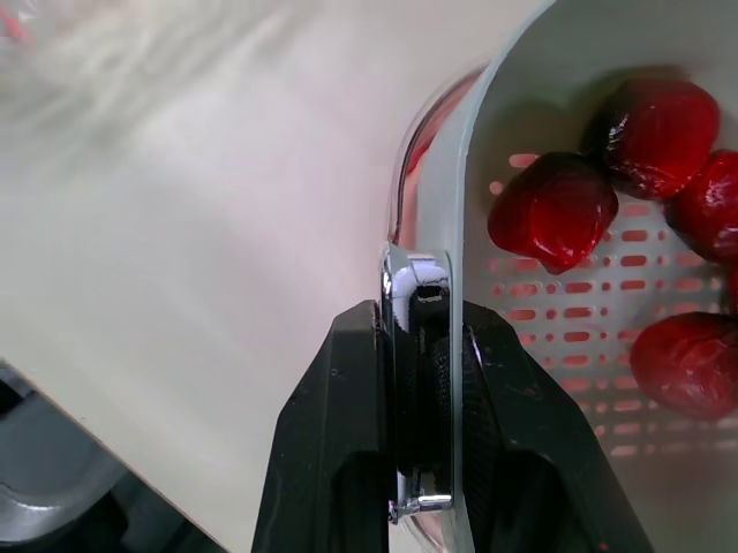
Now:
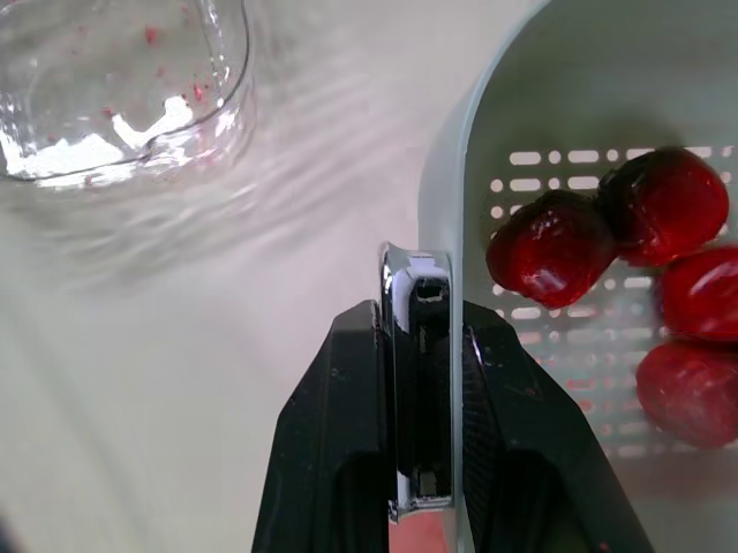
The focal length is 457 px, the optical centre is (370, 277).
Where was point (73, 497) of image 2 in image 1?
[136, 390]
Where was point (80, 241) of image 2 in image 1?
[35, 108]
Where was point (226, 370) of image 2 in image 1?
[253, 213]
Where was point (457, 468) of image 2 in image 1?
on the gripper
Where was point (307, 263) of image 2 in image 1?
[310, 58]
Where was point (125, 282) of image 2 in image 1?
[104, 143]
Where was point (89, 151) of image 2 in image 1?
out of view
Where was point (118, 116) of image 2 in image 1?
out of view
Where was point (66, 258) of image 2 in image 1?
[28, 133]
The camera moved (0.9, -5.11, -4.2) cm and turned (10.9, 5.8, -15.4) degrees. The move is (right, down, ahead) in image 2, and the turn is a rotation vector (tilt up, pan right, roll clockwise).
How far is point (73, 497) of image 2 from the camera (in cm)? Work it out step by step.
In image 1: (136, 390)
Lens distortion: small
Corrected for the turn = (136, 390) rotated by (-10.9, -5.8, 15.4) degrees = (22, 414)
Disparity in y = 414 - 497 = -83 px
Pixels from centre = 414 - 277 = 137 px
Depth = (focal length × move down - pixels from centre × move ahead) / disparity = (457 × (-5.11) - 137 × (-4.2)) / (-83) = (-2335.27 - (-575.4)) / (-83) = -1759.87 / (-83) = 21.2 cm
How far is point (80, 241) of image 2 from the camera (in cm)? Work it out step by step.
In image 1: (35, 108)
Lens distortion: small
Corrected for the turn = (35, 108) rotated by (-10.9, -5.8, 15.4) degrees = (34, 104)
Disparity in y = 104 - 241 = -137 px
Pixels from centre = 104 - 277 = -173 px
Depth = (focal length × move down - pixels from centre × move ahead) / disparity = (457 × (-5.11) - (-173) × (-4.2)) / (-137) = (-2335.27 - 726.6) / (-137) = -3061.87 / (-137) = 22.3 cm
